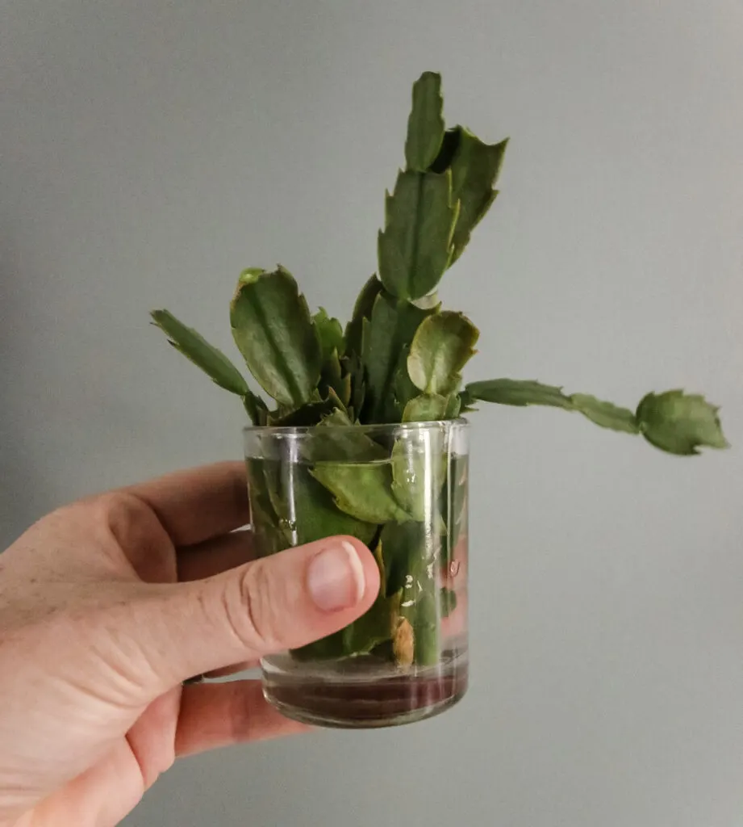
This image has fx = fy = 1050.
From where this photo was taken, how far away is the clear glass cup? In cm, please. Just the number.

22.7

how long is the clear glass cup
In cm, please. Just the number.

6.5

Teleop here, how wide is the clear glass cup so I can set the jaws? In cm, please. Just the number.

4.5

